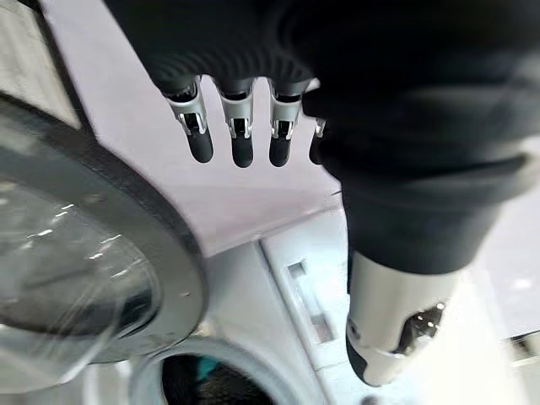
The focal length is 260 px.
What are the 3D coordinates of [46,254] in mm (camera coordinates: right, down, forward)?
(-223, 35, 257)

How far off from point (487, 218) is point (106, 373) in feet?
2.045

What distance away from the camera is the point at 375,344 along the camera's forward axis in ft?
0.328

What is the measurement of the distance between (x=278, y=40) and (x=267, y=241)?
339 mm

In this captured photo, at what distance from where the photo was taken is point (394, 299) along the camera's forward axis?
0.086 meters

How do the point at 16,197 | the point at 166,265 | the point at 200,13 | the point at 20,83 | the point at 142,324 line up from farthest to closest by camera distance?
the point at 20,83
the point at 142,324
the point at 166,265
the point at 16,197
the point at 200,13

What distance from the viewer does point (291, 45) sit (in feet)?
0.200

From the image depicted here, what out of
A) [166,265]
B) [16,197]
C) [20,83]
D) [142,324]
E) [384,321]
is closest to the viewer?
[384,321]

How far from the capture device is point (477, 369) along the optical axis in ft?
1.388

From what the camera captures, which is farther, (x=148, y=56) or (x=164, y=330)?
(x=164, y=330)

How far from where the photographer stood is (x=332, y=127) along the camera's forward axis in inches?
2.72

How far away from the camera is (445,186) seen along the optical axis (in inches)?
2.28

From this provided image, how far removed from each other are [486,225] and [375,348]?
61mm

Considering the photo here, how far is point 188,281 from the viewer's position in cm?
29.4

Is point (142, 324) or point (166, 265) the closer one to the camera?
point (166, 265)

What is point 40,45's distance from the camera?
2.824 feet

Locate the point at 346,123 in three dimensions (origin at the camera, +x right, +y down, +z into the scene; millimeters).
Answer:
(18, -23, 64)

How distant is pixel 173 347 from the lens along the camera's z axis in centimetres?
44.8

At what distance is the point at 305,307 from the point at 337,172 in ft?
1.137

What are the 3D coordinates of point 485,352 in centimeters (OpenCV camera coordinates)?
(33.6, 21.4, 41.5)

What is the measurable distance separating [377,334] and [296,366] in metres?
0.357

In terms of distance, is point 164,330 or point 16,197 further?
point 164,330

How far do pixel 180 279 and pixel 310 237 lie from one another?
184 mm
